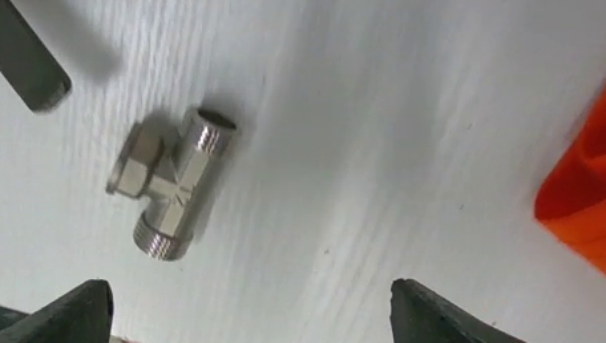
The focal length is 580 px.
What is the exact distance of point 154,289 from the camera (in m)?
0.22

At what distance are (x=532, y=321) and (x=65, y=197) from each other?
0.591 ft

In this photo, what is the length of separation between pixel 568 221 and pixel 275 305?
10.5 centimetres

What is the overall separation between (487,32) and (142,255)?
14.2 centimetres

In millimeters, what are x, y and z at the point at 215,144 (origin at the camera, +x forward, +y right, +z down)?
(188, -29, -9)

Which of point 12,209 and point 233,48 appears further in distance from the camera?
point 12,209

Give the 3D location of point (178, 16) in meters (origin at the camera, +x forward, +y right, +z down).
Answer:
(0.188, -0.040, -0.050)

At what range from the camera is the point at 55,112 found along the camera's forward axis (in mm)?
199

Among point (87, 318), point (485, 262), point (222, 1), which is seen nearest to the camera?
point (87, 318)

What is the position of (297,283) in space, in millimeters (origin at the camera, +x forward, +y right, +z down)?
(216, -3, 43)

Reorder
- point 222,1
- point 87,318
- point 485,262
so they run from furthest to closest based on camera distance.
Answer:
point 485,262 > point 222,1 > point 87,318

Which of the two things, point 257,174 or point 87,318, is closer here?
point 87,318

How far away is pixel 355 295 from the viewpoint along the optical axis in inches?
8.51

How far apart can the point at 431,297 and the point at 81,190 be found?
0.14 m

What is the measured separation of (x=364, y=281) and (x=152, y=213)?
3.22 inches

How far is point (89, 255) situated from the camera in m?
0.22

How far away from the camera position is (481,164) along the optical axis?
199mm

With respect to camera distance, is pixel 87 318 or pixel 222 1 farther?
pixel 222 1

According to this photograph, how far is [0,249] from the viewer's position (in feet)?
0.71

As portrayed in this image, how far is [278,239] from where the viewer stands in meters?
0.21

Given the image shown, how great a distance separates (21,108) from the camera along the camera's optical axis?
0.20m

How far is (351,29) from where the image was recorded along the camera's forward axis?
0.614 ft

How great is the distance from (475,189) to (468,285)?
3.7cm
